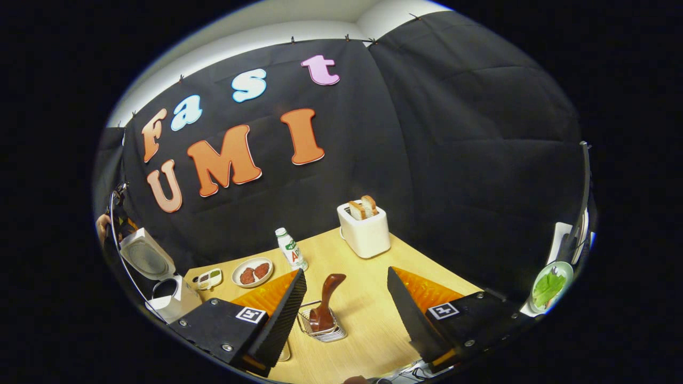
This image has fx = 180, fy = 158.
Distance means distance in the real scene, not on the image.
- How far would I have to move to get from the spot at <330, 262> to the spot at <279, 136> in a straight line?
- 0.644 m
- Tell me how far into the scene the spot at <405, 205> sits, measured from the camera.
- 1.017 m
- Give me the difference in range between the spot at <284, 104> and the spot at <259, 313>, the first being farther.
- 0.613 m
